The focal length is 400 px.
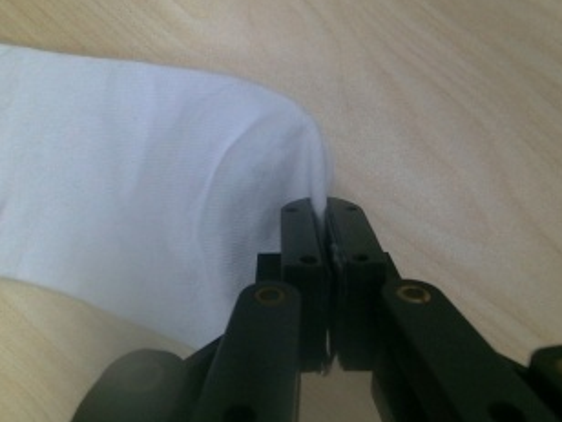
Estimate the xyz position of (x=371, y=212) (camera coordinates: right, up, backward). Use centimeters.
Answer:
(3.1, -0.1, -13.6)

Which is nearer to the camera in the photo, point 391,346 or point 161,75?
point 391,346

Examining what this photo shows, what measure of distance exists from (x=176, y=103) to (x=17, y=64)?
0.07 meters

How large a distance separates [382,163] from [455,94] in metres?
0.03

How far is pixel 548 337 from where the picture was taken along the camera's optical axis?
0.431 ft

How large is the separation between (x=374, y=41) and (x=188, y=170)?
7.8 cm

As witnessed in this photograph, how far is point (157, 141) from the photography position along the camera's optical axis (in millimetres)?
128

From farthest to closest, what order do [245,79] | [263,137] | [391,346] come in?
[245,79], [263,137], [391,346]

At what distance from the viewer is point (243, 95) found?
12.6 centimetres

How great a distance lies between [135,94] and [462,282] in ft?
0.43

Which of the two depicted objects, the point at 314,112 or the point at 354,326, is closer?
the point at 354,326

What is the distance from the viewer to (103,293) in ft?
0.47

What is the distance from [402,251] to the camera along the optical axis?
0.14 meters

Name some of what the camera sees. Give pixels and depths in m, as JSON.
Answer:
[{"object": "rounded toe fabric", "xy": [300, 145], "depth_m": 0.117}]

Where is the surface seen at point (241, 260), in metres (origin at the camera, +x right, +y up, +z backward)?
(-0.012, -0.015, -0.123)

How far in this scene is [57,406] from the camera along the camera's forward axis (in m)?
0.15

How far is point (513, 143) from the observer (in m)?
0.13

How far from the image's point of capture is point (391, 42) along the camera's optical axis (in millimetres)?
136
